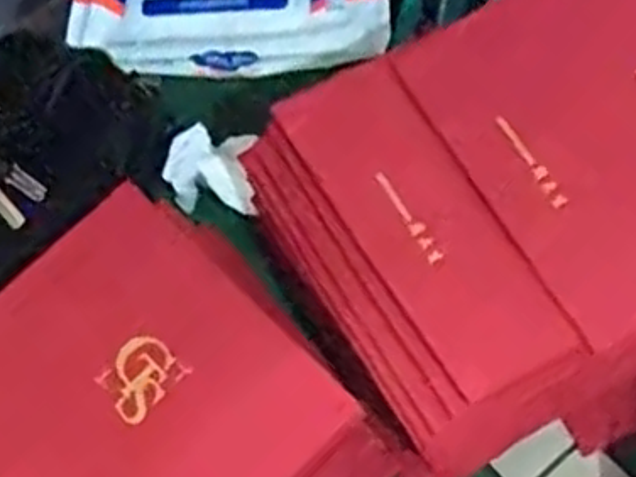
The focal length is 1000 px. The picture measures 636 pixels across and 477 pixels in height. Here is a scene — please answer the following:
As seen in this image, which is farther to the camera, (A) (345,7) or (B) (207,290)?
(A) (345,7)

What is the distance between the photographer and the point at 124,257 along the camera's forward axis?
0.424 meters

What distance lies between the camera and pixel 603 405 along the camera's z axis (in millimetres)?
424

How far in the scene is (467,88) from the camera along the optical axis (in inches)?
15.42

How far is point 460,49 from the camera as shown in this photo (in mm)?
392

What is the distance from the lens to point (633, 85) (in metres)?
0.383

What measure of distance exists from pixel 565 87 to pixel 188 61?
0.644ft

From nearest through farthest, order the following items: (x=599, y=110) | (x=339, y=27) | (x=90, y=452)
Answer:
(x=599, y=110) < (x=90, y=452) < (x=339, y=27)

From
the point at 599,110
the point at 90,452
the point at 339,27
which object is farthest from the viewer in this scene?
the point at 339,27

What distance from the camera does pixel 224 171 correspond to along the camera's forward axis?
1.493ft

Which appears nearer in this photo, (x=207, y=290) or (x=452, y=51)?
(x=452, y=51)

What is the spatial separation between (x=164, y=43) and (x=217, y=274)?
0.421 ft

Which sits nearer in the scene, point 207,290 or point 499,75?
point 499,75

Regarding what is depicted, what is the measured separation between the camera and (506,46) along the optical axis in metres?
0.390

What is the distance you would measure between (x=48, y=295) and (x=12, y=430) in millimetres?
58

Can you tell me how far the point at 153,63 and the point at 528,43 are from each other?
0.194 metres

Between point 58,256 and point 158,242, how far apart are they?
0.145 ft

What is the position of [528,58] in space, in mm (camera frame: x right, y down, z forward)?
(81, -70, 389)

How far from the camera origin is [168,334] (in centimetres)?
43.5

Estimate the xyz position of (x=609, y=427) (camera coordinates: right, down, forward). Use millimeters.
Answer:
(123, 80, 435)

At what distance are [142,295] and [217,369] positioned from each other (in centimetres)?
4.8

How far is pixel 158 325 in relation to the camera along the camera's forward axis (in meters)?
0.432

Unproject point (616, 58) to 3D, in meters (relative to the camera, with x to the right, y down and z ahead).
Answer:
(0.113, -0.069, 0.384)
